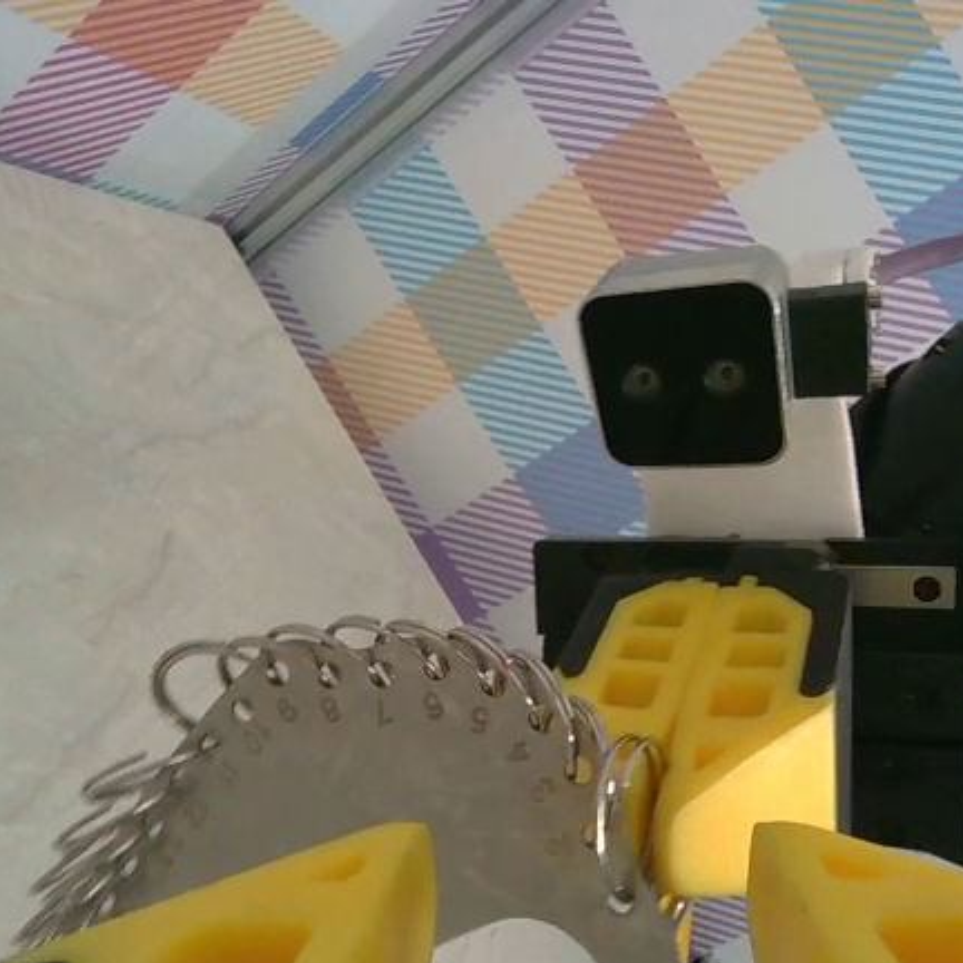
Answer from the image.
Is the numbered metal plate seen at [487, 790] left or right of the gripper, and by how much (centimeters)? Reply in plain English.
The side offset from the fingertips to the numbered metal plate seen at [487, 790] works out to 1.6 centimeters to the left.
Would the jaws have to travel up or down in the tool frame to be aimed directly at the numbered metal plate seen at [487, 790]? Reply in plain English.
For pointing at the numbered metal plate seen at [487, 790], the required vertical shift in the gripper frame is down.
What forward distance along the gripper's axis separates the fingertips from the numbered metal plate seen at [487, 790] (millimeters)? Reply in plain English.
Counting only the direction the gripper points, the numbered metal plate seen at [487, 790] is ahead of the jaw tips by 38 millimeters.
